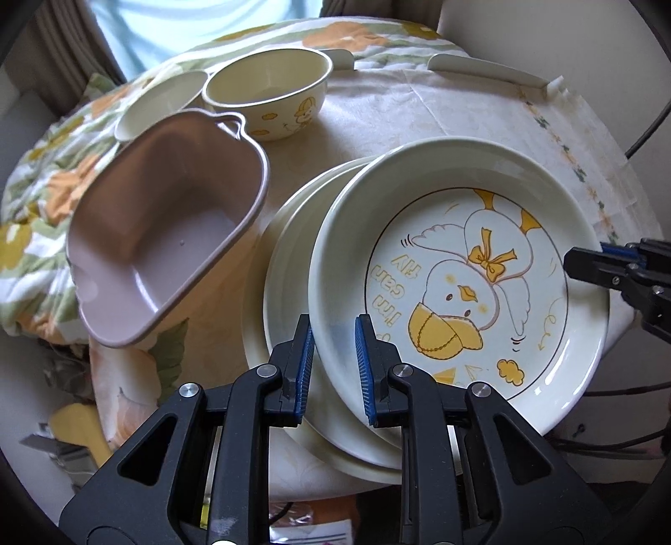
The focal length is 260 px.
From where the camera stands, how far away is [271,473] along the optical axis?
0.419 feet

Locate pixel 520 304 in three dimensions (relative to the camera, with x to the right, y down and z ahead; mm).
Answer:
(120, 31, 134)

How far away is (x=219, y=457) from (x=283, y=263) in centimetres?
11.2

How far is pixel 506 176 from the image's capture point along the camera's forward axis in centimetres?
14.7

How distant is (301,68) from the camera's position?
230 mm

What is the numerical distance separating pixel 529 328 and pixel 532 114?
1.275 ft

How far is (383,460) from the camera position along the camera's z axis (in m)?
0.093

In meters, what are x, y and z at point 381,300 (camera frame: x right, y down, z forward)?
(0.027, 0.025, 0.148)

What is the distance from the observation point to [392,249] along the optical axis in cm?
15.7

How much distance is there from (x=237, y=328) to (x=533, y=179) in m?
0.239

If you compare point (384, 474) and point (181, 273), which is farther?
point (181, 273)

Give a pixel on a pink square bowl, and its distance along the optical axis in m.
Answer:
(168,251), 0.196 m

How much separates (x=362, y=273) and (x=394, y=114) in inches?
8.74

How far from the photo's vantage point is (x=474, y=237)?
6.07 inches

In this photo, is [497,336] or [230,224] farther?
[230,224]

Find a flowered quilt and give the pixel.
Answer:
(42, 188)

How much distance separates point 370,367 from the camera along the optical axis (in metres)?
0.083

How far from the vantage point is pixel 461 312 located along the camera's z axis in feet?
0.462

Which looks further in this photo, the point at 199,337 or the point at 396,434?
the point at 199,337
